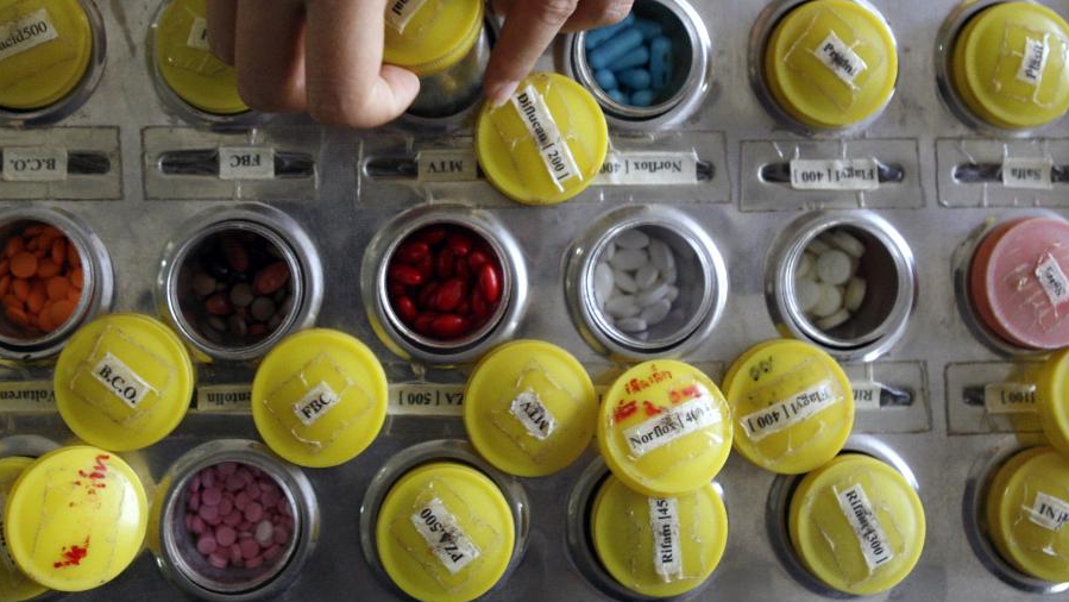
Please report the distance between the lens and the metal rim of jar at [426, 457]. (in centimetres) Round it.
About 52 cm.

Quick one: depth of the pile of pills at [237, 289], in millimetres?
About 530 mm.

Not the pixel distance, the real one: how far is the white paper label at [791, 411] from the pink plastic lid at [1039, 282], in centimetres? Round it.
About 11 cm.

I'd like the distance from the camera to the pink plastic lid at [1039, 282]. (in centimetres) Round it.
About 54 cm.

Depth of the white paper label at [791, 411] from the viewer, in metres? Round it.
About 0.51 m.

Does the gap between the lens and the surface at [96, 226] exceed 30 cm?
Yes.

